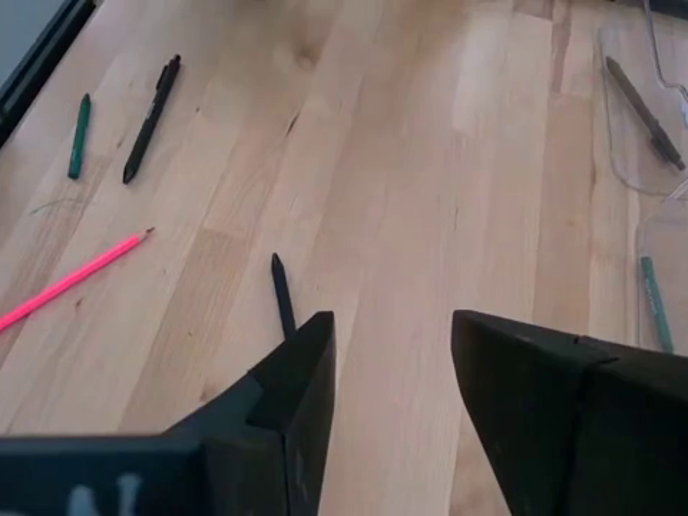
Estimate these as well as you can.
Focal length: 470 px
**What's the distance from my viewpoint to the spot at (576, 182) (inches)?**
17.0

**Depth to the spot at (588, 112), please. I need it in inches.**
18.5

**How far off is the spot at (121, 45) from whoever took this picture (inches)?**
18.2

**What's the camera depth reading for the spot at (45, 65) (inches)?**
17.5

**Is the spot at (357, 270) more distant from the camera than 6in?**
Yes.

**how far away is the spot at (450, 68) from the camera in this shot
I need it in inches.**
18.9

